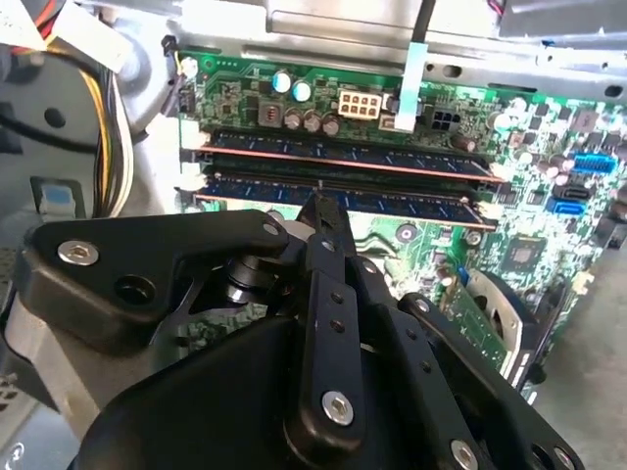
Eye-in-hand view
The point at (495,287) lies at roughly 18.8 centimetres from the camera.
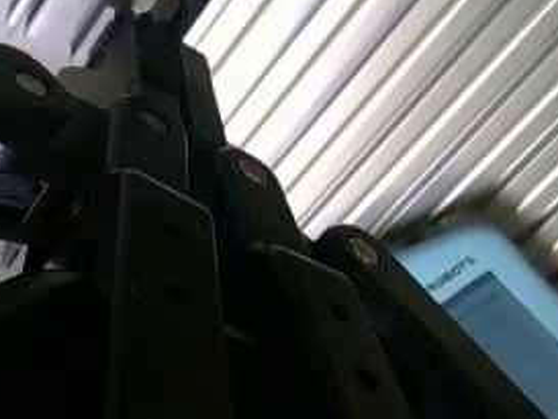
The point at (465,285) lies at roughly 48.5 centimetres from the camera.
